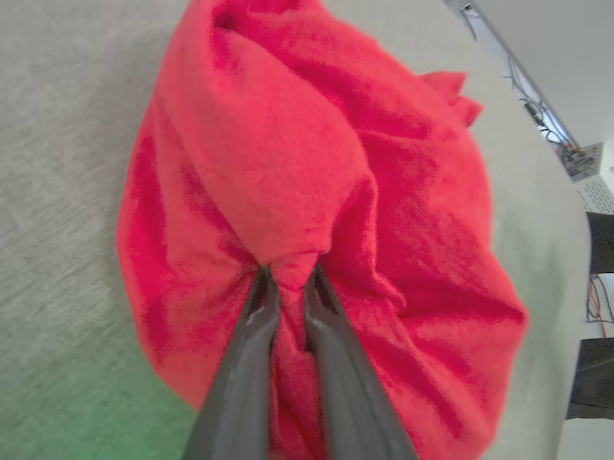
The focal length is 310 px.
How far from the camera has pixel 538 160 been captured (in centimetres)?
41.8

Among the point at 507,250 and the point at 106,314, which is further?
the point at 507,250

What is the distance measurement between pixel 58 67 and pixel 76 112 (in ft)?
0.08

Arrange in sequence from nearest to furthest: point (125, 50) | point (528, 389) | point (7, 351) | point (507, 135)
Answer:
point (7, 351), point (125, 50), point (528, 389), point (507, 135)

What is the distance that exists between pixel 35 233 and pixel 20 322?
0.03 metres

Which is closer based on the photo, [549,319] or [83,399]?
[83,399]

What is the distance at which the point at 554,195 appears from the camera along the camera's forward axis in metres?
0.41

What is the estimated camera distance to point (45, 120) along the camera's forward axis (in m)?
0.13

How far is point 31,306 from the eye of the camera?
107 mm

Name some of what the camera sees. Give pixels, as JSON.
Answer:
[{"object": "garment", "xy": [293, 160]}]

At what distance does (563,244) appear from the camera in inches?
15.28

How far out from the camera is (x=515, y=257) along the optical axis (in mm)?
311

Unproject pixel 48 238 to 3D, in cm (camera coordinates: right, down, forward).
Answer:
(-10.1, 0.3, 11.6)

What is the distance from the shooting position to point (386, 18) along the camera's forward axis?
31.8cm

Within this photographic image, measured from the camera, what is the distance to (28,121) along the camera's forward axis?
124 mm

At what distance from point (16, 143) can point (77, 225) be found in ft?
0.14

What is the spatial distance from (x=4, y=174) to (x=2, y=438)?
95 millimetres

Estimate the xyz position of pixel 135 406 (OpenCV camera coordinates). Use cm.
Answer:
(-6.4, 6.6, 11.4)
